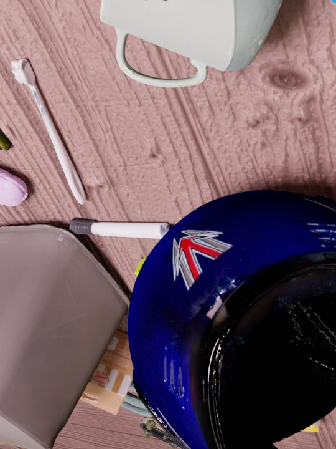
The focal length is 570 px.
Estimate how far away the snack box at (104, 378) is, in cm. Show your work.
Endpoints: (126, 333), (91, 405)
Physical span ≈ 11.8 cm
Span in the image = √((126 - 91)² + (405 - 333)²) = 80 px
Distance from the camera = focal length × physical span / span in the image = 570 × 11.8 / 80 = 84.1 cm
